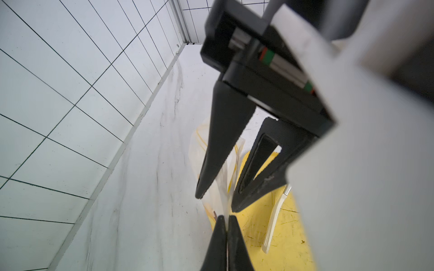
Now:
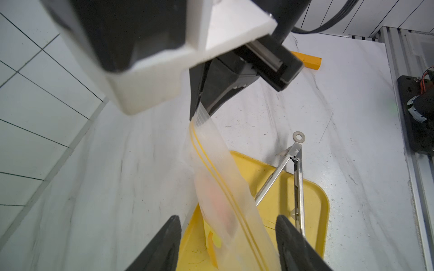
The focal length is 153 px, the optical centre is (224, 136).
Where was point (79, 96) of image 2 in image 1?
[115, 122]
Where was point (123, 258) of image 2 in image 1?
[169, 260]
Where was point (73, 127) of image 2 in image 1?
[111, 149]
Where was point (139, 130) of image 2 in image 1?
[169, 144]
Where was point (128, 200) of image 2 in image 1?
[167, 206]
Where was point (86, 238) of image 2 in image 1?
[133, 245]
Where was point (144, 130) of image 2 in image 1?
[173, 143]
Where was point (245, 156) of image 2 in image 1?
hidden
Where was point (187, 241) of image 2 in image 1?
hidden
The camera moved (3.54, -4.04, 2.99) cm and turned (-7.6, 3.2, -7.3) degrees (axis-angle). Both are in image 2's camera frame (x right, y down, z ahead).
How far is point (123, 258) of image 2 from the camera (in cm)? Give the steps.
In image 1: (169, 260)
Lens distortion: small, but non-square pixels can throw off triangulation
Estimated depth ≈ 25.9 cm
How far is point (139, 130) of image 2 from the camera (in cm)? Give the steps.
In image 1: (169, 144)
Lens distortion: small
With the camera's turn undone = (169, 144) rotated by (7.6, -3.2, 7.3) degrees = (160, 116)
Shift in x = 160 - 139 = 21 px
Pixels from centre = 160 - 224 = -64 px
Depth = (focal length * move right - pixels from centre * move ahead) / shift = (153 * 3.54 - (-64) * 2.99) / 21 = (541.62 - (-191.36)) / 21 = 732.98 / 21 = 34.9 cm
